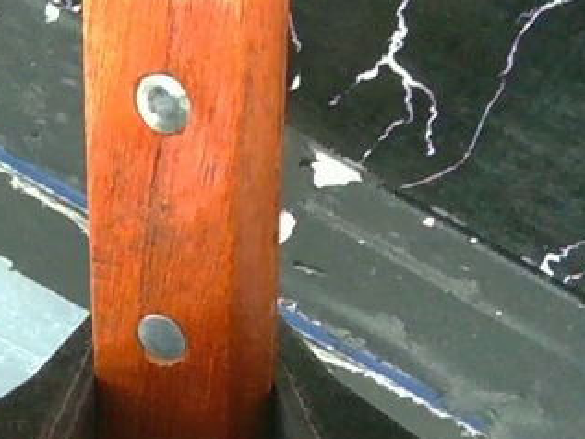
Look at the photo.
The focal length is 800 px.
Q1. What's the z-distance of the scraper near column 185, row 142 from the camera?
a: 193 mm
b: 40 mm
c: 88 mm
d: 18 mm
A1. c: 88 mm

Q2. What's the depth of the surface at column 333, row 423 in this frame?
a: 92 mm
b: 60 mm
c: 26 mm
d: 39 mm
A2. a: 92 mm

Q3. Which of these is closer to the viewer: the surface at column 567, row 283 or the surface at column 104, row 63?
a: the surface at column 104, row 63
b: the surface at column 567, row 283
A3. a: the surface at column 104, row 63

